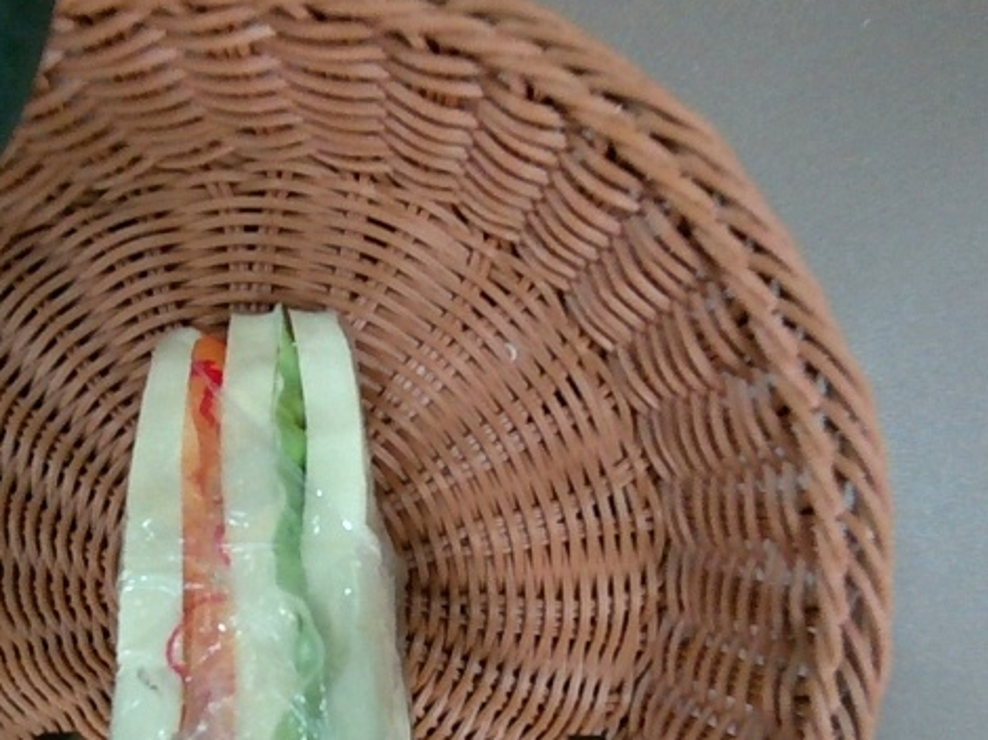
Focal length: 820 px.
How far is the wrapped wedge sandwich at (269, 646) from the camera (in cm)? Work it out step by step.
True size ≈ 5.7 cm
Opposite edges: (116, 640), (400, 652)
Size in pixels = sqrt((400 - 116)^2 + (652 - 640)^2) = 284 px
Depth = focal length * true size / size in pixels = 820 * 5.7 / 284 = 16.5 cm
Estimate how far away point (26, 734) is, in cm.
24.4
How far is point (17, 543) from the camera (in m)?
0.230
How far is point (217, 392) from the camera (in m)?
0.177
